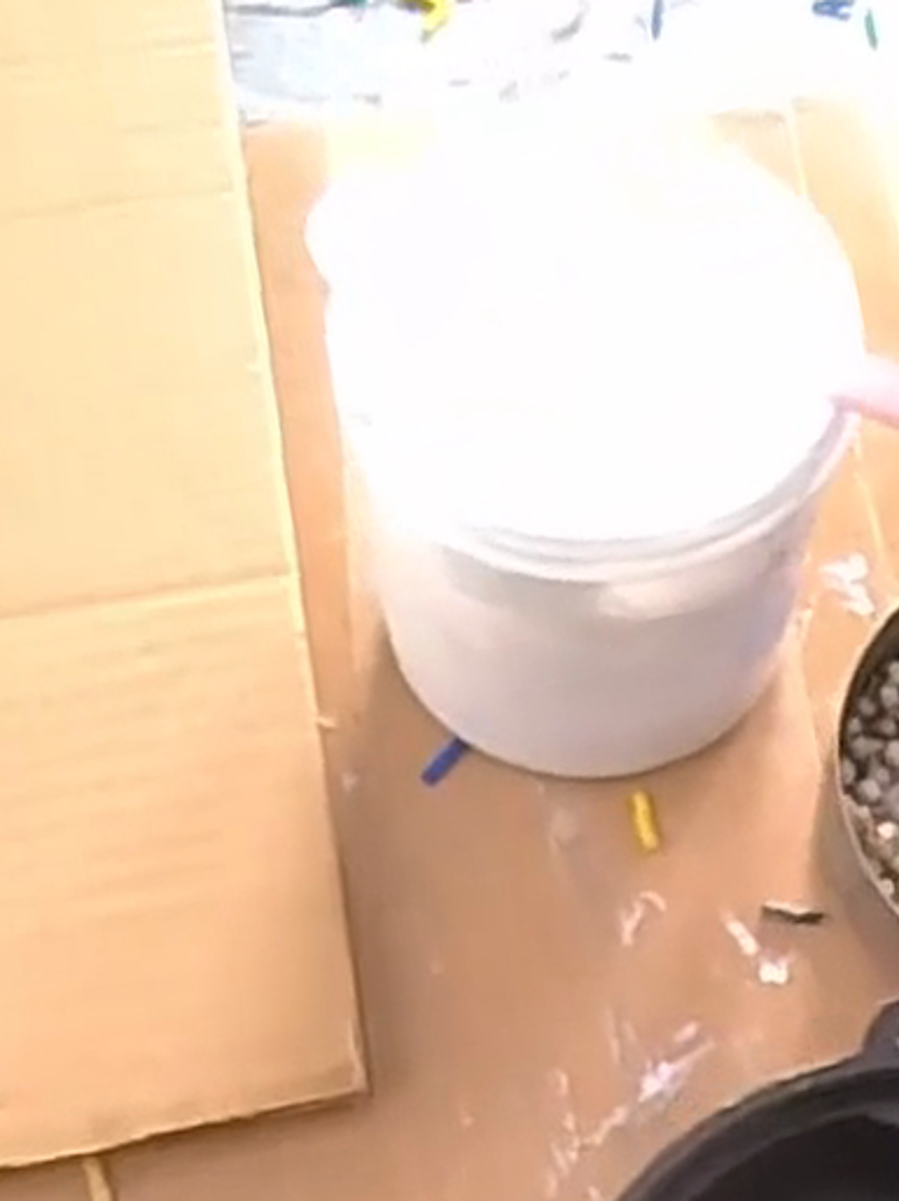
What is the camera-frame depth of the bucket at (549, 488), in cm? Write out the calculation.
Edges: (574, 120), (574, 780)
Real size across the line of sight ≈ 13.4 cm
Apparent size = 780 − 120 = 660 px
Focal length ≈ 1750 px
Distance from the camera = focal length × real size ÷ apparent size = 1750 × 13.4 ÷ 660 = 35.5 cm
